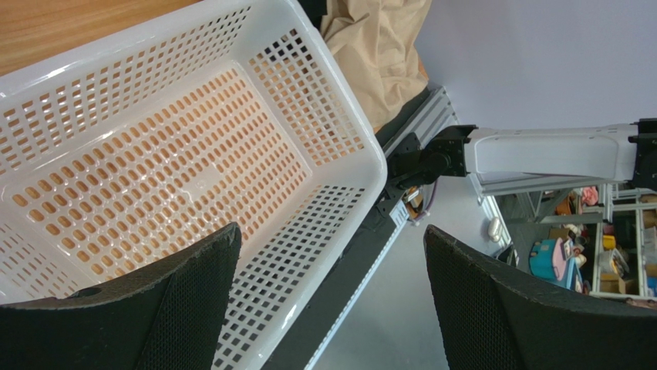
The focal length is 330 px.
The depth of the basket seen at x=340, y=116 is 16.2 in.
